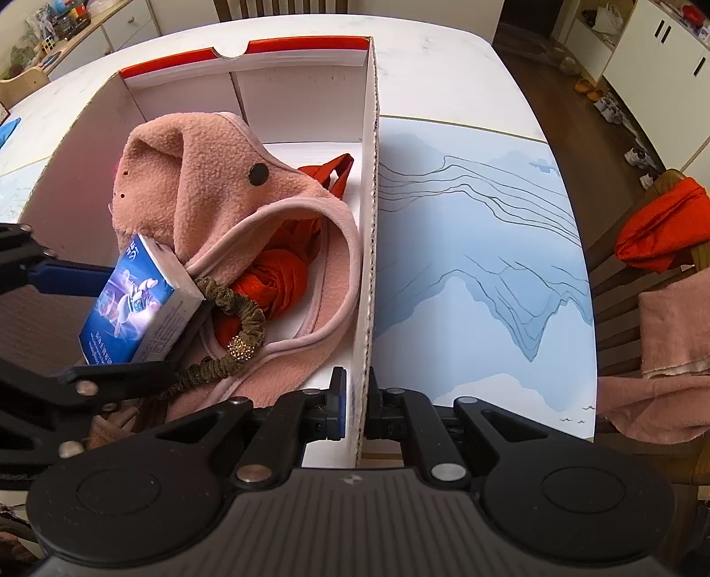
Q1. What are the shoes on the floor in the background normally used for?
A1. They are normally worn on the feet to protect them while walking.

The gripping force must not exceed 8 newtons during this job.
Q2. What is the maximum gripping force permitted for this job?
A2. 8 newtons.

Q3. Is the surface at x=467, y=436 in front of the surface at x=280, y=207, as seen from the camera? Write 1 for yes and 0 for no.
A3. 1

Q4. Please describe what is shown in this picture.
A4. A black gripper is positioned at the wall of an open white box with a red edge, which holds pink fleece fabric, red fabric and other items on a table with a blue landscape pattern.

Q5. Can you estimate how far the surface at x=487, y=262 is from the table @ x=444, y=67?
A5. 26.4 cm.

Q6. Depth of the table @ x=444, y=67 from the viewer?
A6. 30.8 cm.

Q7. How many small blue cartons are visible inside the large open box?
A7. There is one small blue carton inside the large open box.

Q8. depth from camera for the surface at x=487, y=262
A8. 22.2 cm.

